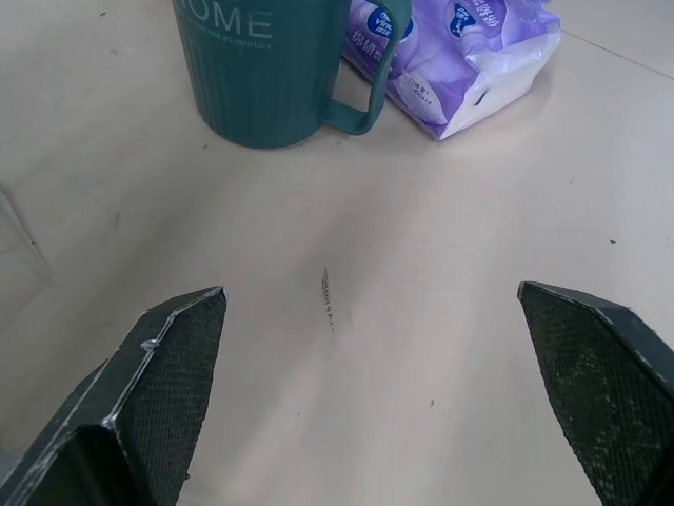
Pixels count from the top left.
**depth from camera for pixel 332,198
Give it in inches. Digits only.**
8.2

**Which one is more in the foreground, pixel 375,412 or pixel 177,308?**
pixel 177,308

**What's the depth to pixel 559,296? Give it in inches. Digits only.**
3.3

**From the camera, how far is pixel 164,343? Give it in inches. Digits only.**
2.7

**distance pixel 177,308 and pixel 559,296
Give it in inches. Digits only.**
3.0

